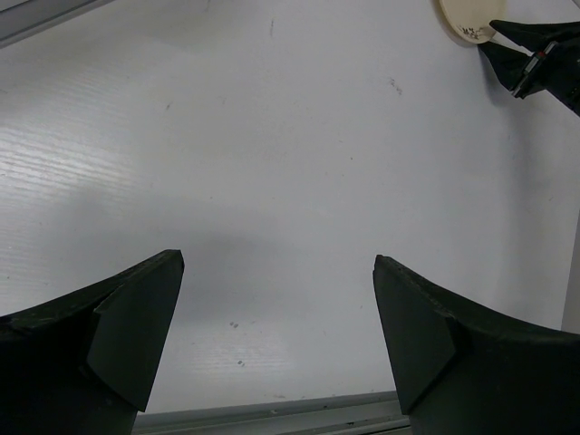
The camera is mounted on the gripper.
<question>camera to the spot at pixel (x=101, y=210) distance pls
Use cm.</question>
<answer>Around 28.6 cm</answer>
<question>Who is nearer to the camera, the spot at pixel (x=40, y=147) or the spot at pixel (x=272, y=133)?</question>
<answer>The spot at pixel (x=40, y=147)</answer>
<question>Say the depth of the spot at pixel (x=59, y=125). Use cm.</question>
<answer>Around 26.7 cm</answer>
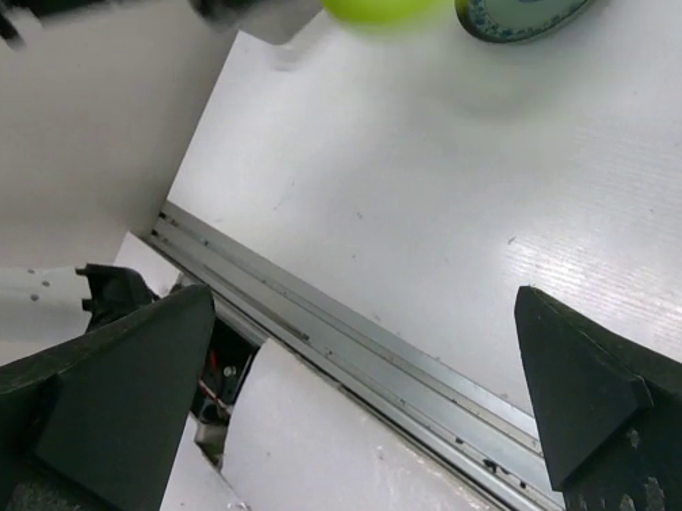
<question>camera to the spot at pixel (x=320, y=213) distance pls
Use cm.</question>
<answer>Around 55.7 cm</answer>
<question>Who is nearer to the camera, the spot at pixel (x=365, y=117) or the spot at pixel (x=521, y=76)?</question>
<answer>The spot at pixel (x=521, y=76)</answer>
<question>Say the depth of the spot at pixel (x=309, y=6). Use cm.</question>
<answer>Around 64.2 cm</answer>
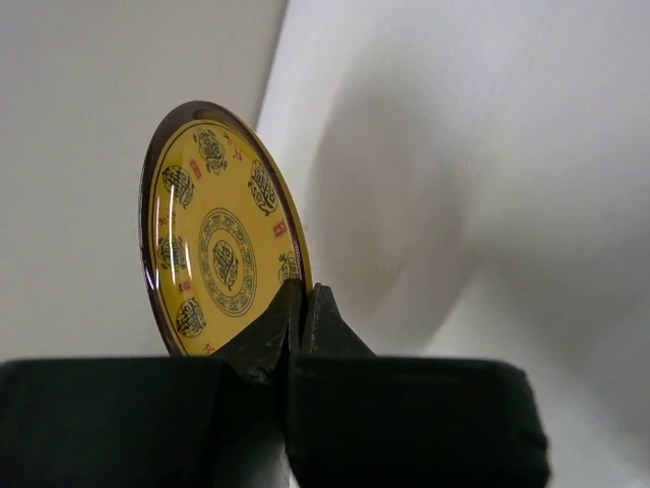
<question>camera to the spot at pixel (x=607, y=188) distance pls
Use cm.</question>
<answer>Around 11.0 cm</answer>
<question>Who is nearer to the camera, the spot at pixel (x=182, y=380) or the spot at pixel (x=17, y=23)?</question>
<answer>The spot at pixel (x=182, y=380)</answer>
<question>Say the depth of the spot at pixel (x=525, y=119). Use cm.</question>
<answer>Around 13.2 cm</answer>
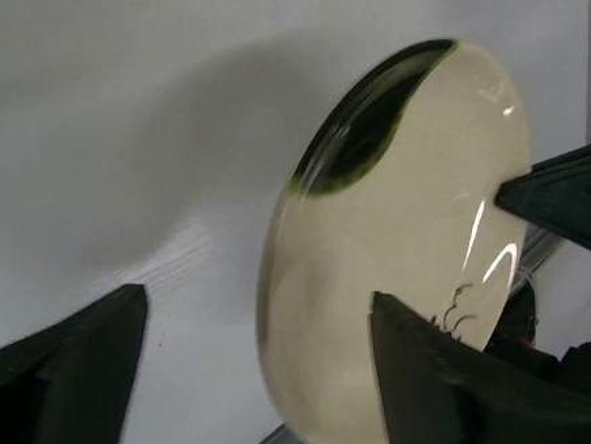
<question>camera to the spot at pixel (x=187, y=364) distance pls
Use cm.</question>
<answer>Around 30.3 cm</answer>
<question>Who is nearer to the camera, the spot at pixel (x=472, y=439) or the spot at pixel (x=365, y=64)?</question>
<answer>The spot at pixel (x=472, y=439)</answer>
<question>Say the depth of the spot at pixel (x=16, y=267). Use cm.</question>
<answer>Around 23.2 cm</answer>
